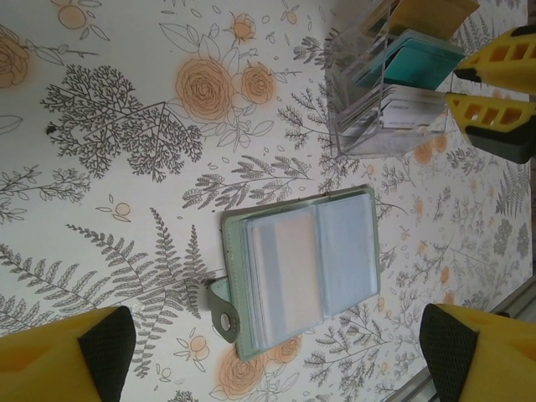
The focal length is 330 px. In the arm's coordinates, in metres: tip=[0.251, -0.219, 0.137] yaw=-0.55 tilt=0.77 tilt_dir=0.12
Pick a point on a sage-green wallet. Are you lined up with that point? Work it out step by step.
Sage-green wallet: at (301, 268)
Where the gripper would land if lowered straight down: (151, 261)
Error right in the image ≈ 0.109 m
Error up in the image ≈ -0.017 m
Image right, in the arm's axes = (cos(yaw), sin(yaw)) = (cos(-0.55), sin(-0.55)) = (0.853, -0.523)
Image up, in the arm's axes = (-sin(yaw), cos(yaw)) = (0.523, 0.853)
Move = error right * image right + error up * image up = 0.109 * (0.853, -0.523) + (-0.017) * (0.523, 0.853) = (0.084, -0.072) m
Goal = tip + move = (0.251, -0.219) + (0.084, -0.072) = (0.335, -0.291) m
Distance to move = sqrt(0.084^2 + (-0.072)^2) = 0.111 m
Lined up (within 0.02 m)? 0.111 >= 0.02, so no
